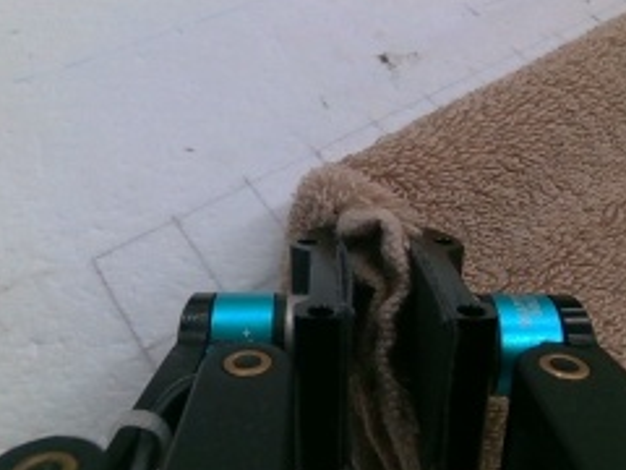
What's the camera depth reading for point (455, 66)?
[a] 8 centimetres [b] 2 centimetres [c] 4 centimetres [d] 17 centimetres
d

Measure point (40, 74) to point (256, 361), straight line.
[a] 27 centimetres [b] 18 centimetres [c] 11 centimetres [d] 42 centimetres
c

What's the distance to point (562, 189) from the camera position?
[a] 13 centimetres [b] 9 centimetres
a

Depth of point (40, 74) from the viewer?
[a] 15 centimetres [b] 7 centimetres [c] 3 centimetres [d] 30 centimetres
a

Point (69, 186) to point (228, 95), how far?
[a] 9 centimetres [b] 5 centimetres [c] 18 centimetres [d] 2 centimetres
b

